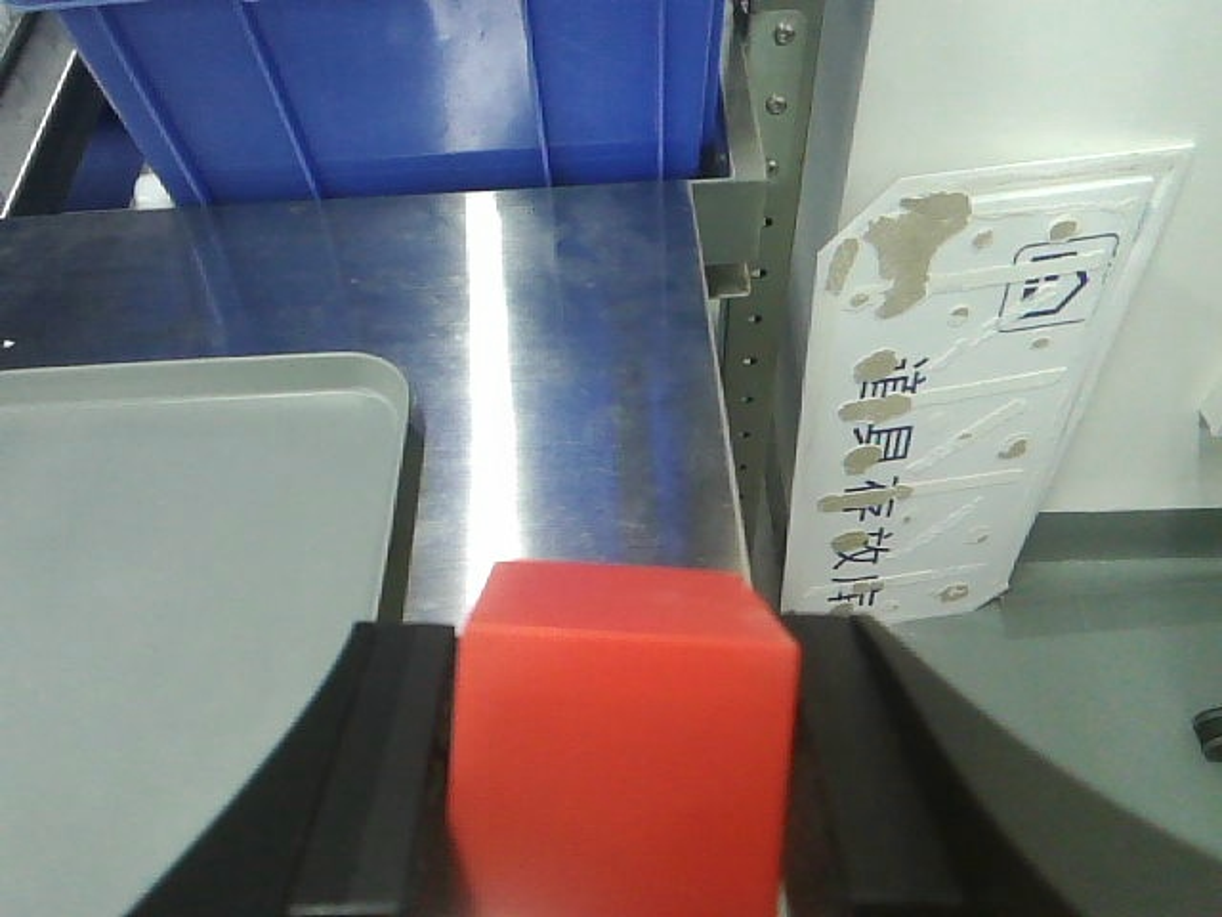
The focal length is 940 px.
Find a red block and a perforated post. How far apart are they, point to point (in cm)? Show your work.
Red block: pixel (623, 746), depth ≈ 8.6 cm
Perforated post: pixel (764, 289), depth ≈ 77.0 cm
Difference in the image plane ≈ 18.7 cm
Depth difference = 77.0 - 8.6 = 68.4 cm
Distance = sqrt(difference in the image plane^2 + depth difference^2) = sqrt(18.7^2 + 68.4^2) = 70.9 cm
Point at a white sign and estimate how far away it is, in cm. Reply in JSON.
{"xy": [976, 383], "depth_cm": 95.0}
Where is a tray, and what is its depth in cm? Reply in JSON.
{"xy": [170, 537], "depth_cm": 38.1}
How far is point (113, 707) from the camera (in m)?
0.334
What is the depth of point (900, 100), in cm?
74.4
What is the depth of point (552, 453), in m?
0.402
